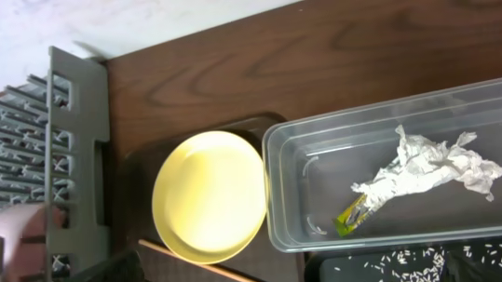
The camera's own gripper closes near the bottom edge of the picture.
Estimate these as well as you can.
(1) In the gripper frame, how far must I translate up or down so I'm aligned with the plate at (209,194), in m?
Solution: 0.151 down
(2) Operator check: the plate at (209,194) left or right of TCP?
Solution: left
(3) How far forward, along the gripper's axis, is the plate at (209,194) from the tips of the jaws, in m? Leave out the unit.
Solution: 0.312
